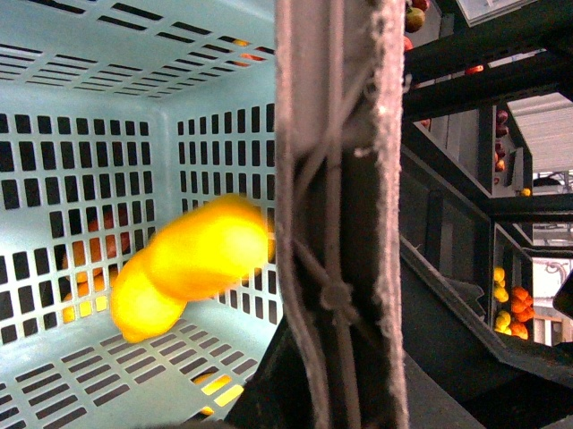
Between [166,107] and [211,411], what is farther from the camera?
[166,107]

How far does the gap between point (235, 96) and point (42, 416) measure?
249 mm

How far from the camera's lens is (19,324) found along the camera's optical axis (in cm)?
26.5

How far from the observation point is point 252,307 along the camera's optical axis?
0.309m

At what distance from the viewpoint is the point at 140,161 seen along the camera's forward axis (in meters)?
0.317

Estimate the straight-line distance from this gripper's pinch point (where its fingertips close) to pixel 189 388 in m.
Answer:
0.194

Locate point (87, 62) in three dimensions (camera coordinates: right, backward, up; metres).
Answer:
(-0.116, -0.207, 0.092)

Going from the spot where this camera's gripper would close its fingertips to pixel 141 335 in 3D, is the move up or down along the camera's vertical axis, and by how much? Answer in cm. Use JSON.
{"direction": "down", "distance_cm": 7.4}

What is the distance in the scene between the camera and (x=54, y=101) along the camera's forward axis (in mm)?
263

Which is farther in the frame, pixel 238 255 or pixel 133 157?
pixel 133 157

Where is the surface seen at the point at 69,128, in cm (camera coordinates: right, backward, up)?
(-16.7, -27.4, 7.0)

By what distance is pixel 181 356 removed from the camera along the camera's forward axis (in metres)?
0.281

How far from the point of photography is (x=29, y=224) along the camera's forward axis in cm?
26.2

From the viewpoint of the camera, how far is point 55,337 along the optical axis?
0.283 metres

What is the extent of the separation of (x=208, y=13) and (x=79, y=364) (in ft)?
0.867

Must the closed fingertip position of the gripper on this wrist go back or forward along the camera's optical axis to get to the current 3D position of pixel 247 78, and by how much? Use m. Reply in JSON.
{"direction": "forward", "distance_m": 0.152}

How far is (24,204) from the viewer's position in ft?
0.845

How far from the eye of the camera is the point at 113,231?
0.997 feet

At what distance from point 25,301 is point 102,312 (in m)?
0.058

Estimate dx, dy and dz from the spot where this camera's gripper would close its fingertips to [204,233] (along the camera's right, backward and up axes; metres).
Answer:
(-0.063, -0.127, 0.009)

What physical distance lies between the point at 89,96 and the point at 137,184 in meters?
0.079

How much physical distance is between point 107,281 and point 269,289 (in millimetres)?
142

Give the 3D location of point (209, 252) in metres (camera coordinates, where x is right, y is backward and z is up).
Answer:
(-0.049, -0.227, -0.021)

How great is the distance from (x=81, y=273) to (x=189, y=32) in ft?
0.722
